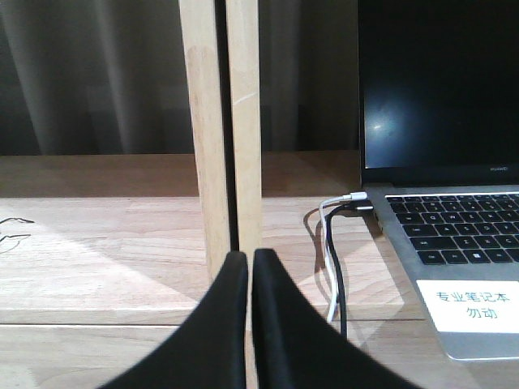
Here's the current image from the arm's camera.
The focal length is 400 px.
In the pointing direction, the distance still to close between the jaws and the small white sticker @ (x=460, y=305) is 6 in.
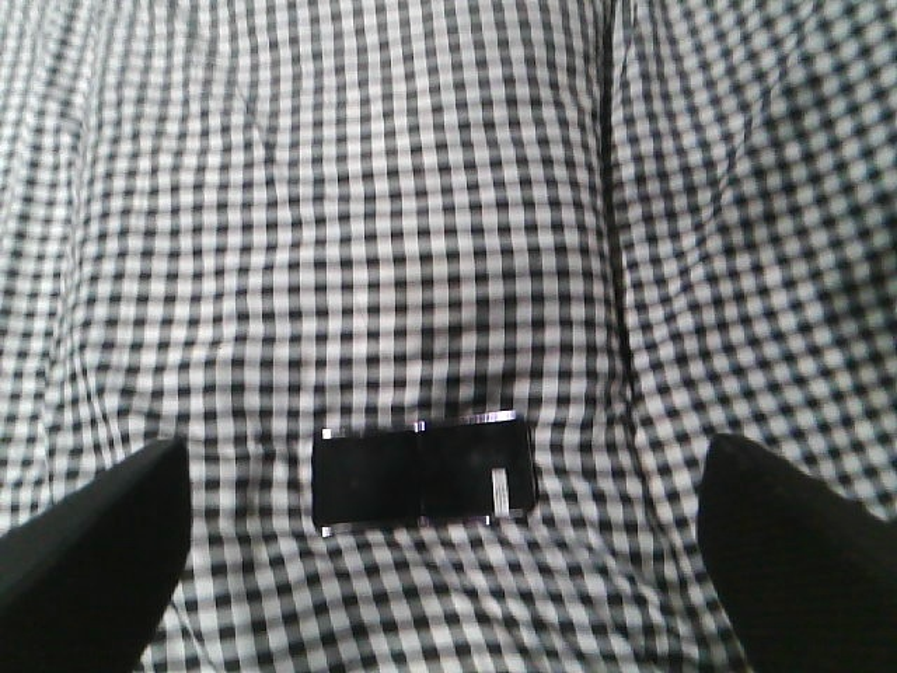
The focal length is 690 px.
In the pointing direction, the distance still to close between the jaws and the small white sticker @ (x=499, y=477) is 13 in.
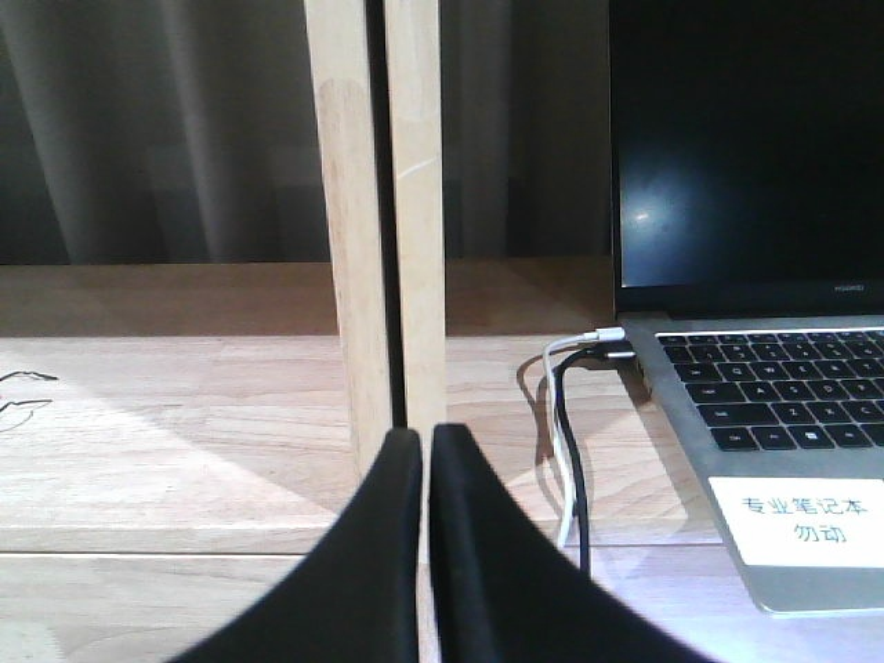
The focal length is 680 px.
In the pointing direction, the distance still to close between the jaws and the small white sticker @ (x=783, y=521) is 6 in.
